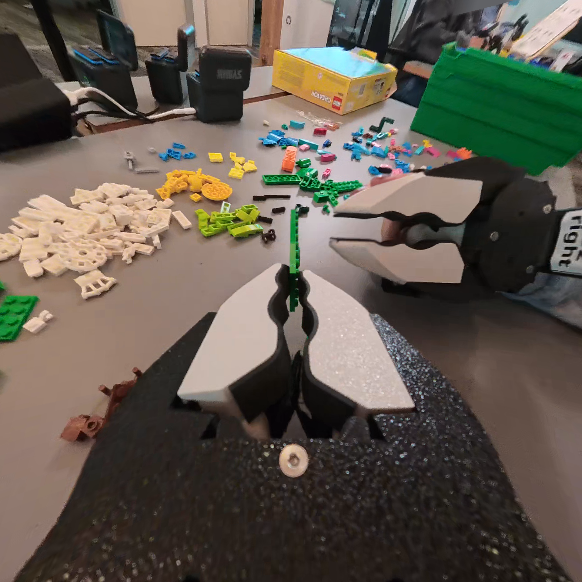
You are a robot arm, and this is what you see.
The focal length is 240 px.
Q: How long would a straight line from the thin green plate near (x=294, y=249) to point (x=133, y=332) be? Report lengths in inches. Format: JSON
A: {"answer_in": 4.8}
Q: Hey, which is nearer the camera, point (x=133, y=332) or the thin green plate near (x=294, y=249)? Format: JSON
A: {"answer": "thin green plate near (x=294, y=249)"}
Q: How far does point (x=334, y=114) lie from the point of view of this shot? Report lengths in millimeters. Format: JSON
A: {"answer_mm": 508}
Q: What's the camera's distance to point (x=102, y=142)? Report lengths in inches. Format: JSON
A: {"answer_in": 11.7}
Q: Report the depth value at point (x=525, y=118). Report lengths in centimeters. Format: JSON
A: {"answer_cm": 43.0}
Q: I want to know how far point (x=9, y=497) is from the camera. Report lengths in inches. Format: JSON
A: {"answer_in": 4.3}
